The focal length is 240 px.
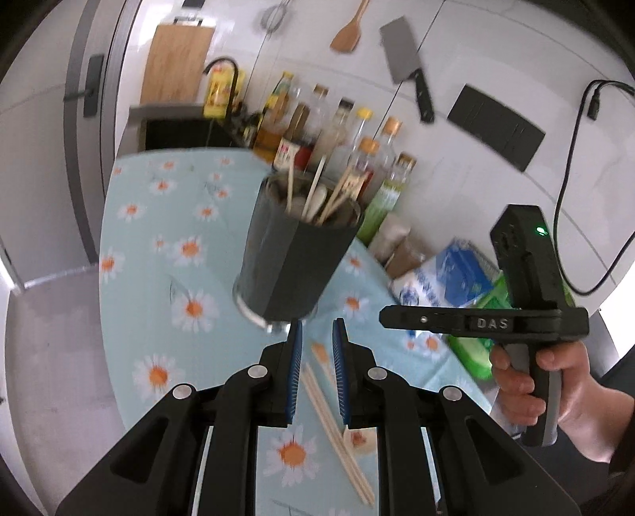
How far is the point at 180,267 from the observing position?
30.7cm

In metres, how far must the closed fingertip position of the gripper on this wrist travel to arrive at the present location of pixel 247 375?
0.060

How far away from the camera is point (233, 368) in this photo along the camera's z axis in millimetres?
243

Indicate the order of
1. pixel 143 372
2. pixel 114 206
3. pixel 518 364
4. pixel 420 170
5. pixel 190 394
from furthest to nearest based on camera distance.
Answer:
pixel 420 170 > pixel 114 206 > pixel 143 372 > pixel 518 364 > pixel 190 394

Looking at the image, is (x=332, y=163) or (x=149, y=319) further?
(x=332, y=163)

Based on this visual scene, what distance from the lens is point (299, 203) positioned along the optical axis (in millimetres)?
279

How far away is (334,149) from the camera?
0.507m

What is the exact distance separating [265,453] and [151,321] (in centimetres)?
19.6

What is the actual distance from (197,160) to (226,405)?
63.2 cm

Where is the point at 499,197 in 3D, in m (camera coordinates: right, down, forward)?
(0.309, -0.117, 0.324)

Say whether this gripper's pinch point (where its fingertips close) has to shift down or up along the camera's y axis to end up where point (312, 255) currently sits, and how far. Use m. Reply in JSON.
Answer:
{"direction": "up", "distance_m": 0.044}

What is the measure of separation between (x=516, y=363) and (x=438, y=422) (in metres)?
0.148

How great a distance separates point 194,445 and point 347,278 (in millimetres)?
376

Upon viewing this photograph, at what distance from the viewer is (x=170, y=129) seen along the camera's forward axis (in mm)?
753

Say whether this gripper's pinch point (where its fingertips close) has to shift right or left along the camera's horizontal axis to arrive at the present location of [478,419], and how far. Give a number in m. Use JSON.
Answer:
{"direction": "right", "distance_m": 0.048}

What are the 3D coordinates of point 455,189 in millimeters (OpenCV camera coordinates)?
(251, -140, 386)

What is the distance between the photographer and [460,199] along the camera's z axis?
38.3cm

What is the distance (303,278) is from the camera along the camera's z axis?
24.4 centimetres

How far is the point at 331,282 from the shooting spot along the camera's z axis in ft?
1.305

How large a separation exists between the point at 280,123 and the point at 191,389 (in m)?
0.682

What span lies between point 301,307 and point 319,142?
417 mm

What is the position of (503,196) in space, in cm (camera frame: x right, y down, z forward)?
(31.3, -11.8, 31.8)

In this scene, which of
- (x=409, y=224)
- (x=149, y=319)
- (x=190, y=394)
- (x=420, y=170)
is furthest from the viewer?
(x=409, y=224)

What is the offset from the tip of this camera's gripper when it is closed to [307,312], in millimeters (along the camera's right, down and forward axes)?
(-15, 24, 179)

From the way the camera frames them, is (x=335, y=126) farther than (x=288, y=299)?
Yes

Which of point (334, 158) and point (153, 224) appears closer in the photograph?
point (153, 224)

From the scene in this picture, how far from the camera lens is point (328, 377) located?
0.909 feet
